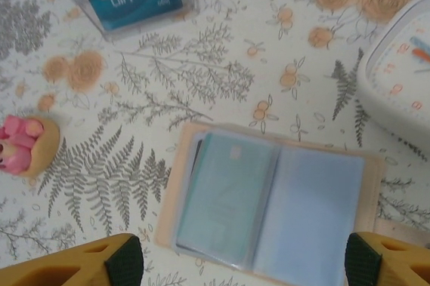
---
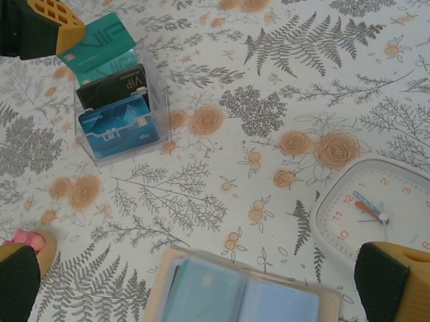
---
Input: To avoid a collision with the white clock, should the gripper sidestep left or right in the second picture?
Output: left
